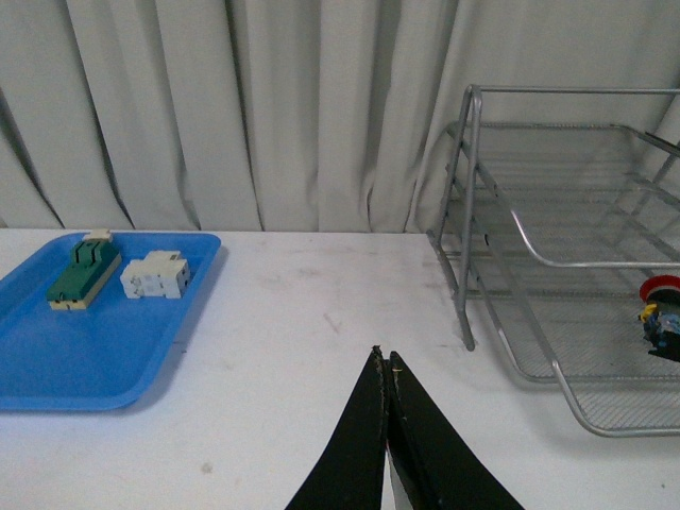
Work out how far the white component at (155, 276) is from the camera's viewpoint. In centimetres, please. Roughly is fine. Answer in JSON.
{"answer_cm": 54}
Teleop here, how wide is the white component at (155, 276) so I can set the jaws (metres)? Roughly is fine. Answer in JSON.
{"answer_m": 0.08}
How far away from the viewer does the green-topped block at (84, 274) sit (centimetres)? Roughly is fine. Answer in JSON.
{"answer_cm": 55}
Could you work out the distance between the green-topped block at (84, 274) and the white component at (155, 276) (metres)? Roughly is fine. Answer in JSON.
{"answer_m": 0.10}
